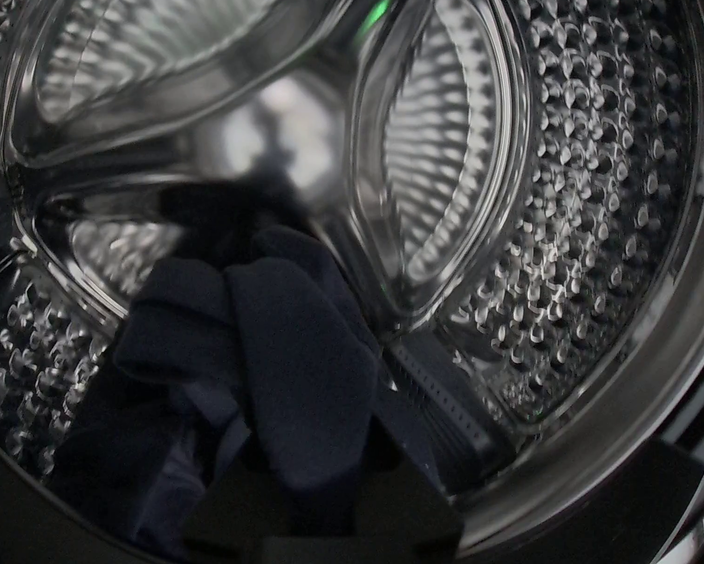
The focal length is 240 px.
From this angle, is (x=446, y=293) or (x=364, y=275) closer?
(x=364, y=275)

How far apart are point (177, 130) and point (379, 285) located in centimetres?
22.1

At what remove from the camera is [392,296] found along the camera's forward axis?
274 millimetres

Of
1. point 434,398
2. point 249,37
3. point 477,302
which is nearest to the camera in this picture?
point 249,37

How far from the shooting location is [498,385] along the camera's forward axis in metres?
0.218

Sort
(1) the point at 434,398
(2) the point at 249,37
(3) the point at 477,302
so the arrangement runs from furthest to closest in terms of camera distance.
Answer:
1. (3) the point at 477,302
2. (1) the point at 434,398
3. (2) the point at 249,37

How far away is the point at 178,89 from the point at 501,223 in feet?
1.044

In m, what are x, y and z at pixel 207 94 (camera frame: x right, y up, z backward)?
(-0.081, 0.108, -0.098)

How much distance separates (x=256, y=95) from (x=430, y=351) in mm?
276

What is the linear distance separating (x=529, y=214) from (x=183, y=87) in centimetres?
31.9

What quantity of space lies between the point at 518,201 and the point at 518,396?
7.76 inches

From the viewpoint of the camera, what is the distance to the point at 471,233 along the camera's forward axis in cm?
27.1

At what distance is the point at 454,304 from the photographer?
28.7 centimetres

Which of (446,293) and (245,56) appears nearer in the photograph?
(245,56)

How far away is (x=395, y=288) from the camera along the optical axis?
10.65 inches

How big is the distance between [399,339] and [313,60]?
269 millimetres

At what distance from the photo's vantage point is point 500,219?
0.248 metres

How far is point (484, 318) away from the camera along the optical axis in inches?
10.05

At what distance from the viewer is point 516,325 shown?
0.737ft

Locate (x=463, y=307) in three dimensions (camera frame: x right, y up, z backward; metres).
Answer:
(0.131, -0.031, -0.278)

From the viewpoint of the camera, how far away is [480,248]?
10.58 inches

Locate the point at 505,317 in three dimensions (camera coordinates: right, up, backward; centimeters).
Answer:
(16.2, -4.0, -23.6)

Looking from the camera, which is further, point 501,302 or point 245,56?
point 501,302
